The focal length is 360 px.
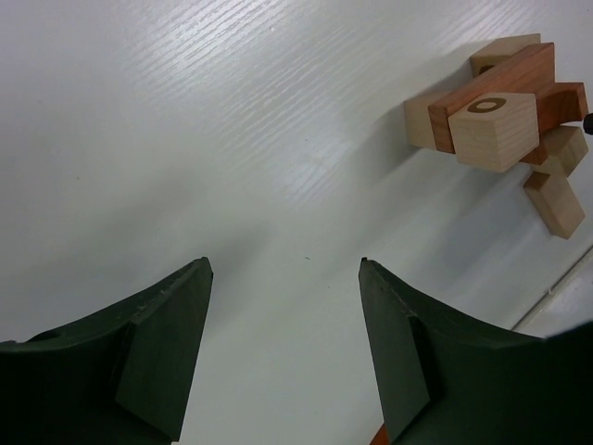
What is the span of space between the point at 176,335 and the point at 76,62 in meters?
0.13

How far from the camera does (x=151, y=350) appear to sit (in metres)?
0.09

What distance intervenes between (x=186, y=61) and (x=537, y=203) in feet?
1.04

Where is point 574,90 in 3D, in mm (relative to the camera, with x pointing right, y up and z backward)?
(201, 97, -264)

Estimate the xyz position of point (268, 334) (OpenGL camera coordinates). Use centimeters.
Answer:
(-2.2, -7.6, -24.9)

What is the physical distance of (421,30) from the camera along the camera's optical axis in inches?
8.84

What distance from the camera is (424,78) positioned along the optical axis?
9.35 inches

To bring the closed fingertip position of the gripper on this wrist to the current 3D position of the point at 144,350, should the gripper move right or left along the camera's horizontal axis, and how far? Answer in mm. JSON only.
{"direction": "left", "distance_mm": 31}

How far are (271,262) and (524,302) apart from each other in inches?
11.99

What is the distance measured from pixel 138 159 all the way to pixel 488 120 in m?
0.17

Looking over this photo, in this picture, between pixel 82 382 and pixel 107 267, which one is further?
pixel 107 267

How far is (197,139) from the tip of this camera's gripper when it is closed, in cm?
8.7

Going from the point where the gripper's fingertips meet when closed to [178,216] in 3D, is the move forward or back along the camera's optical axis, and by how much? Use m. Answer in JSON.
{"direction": "forward", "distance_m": 0.048}

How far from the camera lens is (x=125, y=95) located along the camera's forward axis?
16.8 cm

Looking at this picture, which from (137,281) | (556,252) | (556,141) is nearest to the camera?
(137,281)

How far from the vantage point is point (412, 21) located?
0.723 feet

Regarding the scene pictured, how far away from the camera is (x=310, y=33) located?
0.20 m

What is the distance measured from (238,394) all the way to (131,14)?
236 millimetres

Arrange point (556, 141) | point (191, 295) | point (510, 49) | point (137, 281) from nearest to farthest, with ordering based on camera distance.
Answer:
point (191, 295), point (137, 281), point (510, 49), point (556, 141)

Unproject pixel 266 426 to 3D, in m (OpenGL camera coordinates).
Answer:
(-0.026, -0.157, -0.277)

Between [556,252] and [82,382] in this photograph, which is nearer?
[82,382]

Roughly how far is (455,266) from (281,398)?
0.593ft

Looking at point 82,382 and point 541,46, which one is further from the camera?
point 541,46

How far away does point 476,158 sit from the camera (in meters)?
0.20

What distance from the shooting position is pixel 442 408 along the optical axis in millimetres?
67

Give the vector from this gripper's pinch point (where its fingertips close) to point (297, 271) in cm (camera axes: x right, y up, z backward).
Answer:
(0.5, -1.4, -9.3)

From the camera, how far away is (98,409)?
0.221 ft
